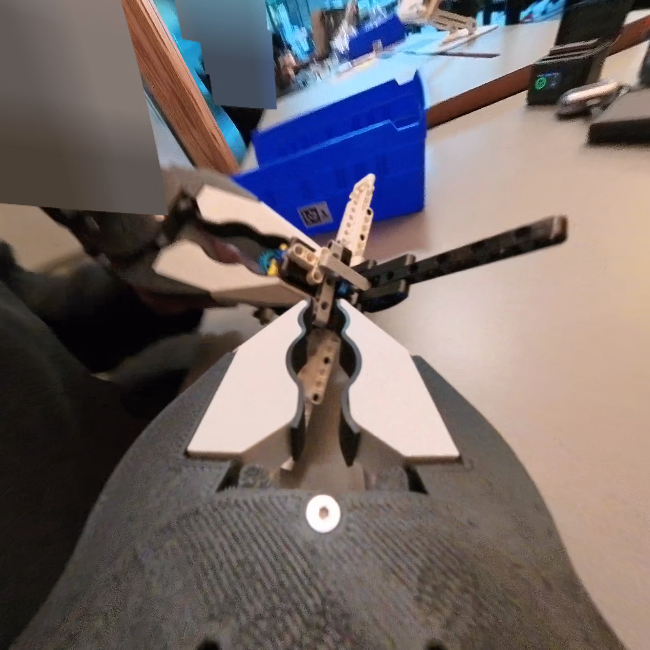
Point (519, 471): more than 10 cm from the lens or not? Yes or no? No
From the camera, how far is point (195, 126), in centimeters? 141.1 cm
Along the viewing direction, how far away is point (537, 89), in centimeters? 39.9 cm
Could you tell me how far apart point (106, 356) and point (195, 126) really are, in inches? 62.9 in
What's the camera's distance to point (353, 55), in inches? 53.5 in
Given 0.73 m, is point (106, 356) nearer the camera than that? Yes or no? Yes
